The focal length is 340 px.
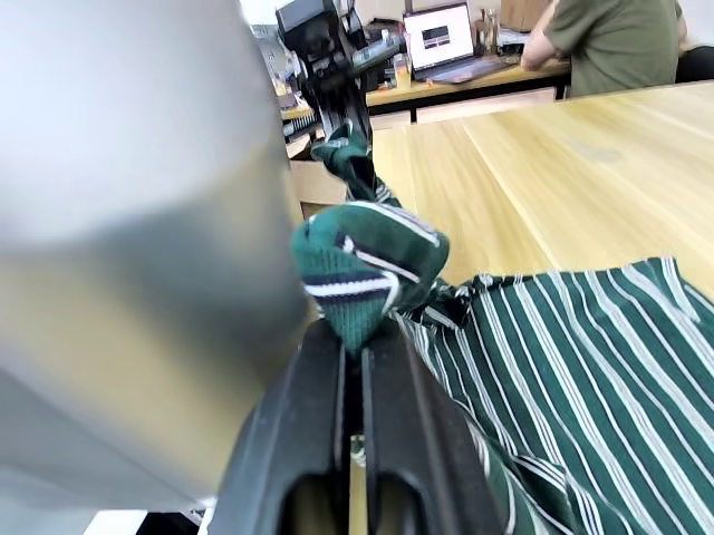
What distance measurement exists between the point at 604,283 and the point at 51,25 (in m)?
0.403

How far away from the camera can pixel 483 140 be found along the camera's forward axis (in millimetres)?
705

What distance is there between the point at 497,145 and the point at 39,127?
0.726 m

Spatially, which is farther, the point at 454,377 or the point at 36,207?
the point at 454,377

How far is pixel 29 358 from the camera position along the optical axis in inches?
3.68

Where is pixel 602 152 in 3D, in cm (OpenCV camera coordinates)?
(40.4, -22.1, 55.5)

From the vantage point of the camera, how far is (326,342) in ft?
0.236

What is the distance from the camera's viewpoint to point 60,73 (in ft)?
0.270

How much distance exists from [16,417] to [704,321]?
0.431 m

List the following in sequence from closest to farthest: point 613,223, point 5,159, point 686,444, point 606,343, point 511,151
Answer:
point 5,159, point 686,444, point 606,343, point 613,223, point 511,151

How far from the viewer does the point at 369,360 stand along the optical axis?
6.8cm

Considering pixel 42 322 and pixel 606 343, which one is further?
pixel 606 343

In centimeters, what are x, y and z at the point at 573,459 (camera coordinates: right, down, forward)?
(13.8, 11.0, 21.5)

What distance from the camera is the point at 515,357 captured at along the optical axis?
0.281 metres

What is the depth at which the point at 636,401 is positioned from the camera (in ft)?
0.769

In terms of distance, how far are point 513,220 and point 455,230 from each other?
7.6 cm

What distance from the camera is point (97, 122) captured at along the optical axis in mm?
88

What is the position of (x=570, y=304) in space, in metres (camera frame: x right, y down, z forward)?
(0.197, 0.017, 0.313)

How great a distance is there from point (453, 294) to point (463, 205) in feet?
0.727

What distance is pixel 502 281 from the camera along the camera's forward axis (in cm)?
35.1

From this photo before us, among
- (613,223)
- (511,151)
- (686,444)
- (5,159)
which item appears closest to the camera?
(5,159)

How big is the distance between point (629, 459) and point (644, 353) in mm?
94

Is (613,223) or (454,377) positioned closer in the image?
(454,377)
